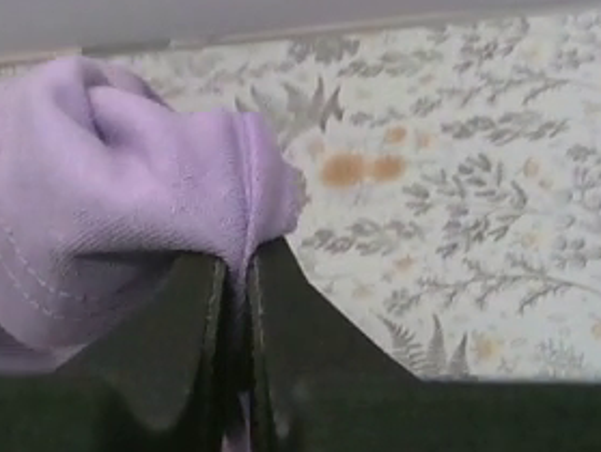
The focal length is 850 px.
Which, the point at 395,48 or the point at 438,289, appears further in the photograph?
the point at 395,48

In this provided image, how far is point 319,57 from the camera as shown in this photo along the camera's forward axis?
85.6cm

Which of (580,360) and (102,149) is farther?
(580,360)

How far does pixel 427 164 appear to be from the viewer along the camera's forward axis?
732mm

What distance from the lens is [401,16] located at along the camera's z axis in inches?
33.76

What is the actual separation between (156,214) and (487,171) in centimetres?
61.5

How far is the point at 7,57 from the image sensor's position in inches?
41.30

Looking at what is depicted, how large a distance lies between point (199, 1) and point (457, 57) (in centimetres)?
29.9

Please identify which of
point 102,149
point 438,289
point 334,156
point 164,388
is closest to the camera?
point 164,388

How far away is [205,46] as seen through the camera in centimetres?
93.1

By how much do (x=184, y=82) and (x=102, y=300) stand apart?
79.1 cm

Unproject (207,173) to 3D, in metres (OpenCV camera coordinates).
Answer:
(-0.014, -0.008, 0.126)

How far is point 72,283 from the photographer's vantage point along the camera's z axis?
13.2 cm

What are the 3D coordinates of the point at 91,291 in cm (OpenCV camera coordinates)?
(-3.3, 1.0, 13.3)

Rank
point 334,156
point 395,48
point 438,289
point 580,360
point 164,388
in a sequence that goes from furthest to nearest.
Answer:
point 395,48, point 334,156, point 438,289, point 580,360, point 164,388

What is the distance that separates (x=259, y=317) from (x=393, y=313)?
56.9 cm

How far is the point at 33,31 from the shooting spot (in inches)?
39.99

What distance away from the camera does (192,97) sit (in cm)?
88.2

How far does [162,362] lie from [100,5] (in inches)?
36.91

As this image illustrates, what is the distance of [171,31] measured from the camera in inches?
37.92

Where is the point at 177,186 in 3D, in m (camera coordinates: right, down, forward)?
(-0.018, -0.006, 0.124)

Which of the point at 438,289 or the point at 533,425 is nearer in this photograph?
the point at 533,425

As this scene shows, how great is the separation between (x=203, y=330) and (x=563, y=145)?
651 millimetres
